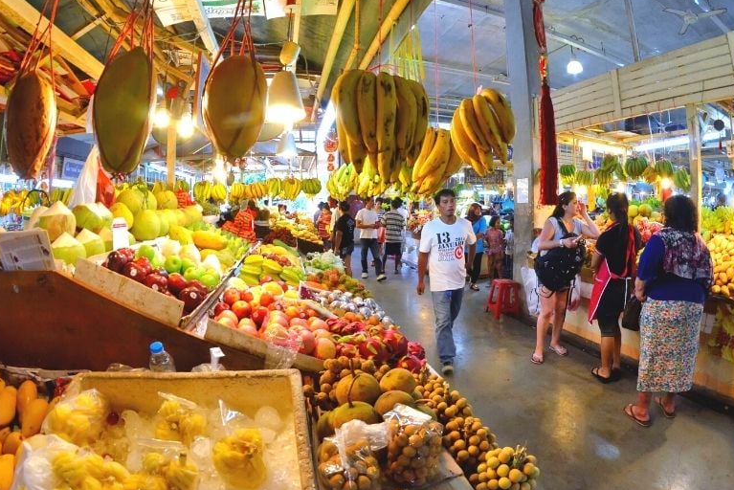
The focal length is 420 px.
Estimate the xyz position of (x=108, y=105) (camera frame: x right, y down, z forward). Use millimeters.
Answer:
(-714, -385, 1139)

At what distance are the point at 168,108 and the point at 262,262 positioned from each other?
2.45m

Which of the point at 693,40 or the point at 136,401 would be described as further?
the point at 693,40

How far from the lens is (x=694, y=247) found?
3213 millimetres

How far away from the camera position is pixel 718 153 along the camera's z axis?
50.6ft

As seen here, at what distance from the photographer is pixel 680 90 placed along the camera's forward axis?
5283 mm

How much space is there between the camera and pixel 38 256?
176 cm

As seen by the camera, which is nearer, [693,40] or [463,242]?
[463,242]

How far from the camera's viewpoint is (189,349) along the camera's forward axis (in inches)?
73.8

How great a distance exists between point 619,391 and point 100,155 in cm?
459

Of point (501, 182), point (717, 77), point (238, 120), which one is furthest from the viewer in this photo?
point (501, 182)

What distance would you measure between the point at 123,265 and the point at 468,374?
3.52 metres

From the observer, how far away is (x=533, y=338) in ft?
18.6

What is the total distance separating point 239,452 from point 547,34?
34.0 ft

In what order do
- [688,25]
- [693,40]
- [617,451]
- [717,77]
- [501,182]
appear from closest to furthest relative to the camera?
[617,451] < [717,77] < [688,25] < [693,40] < [501,182]

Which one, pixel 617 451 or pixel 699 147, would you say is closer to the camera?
pixel 617 451

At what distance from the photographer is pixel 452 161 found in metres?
1.90

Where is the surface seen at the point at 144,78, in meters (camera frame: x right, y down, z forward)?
(-0.64, -0.48, 1.19)

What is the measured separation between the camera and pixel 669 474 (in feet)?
9.22

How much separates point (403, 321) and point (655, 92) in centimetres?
467

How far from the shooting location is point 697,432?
3338 mm

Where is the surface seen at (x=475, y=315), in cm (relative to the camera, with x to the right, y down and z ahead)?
(173, 113, 674)

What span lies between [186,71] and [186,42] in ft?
3.47
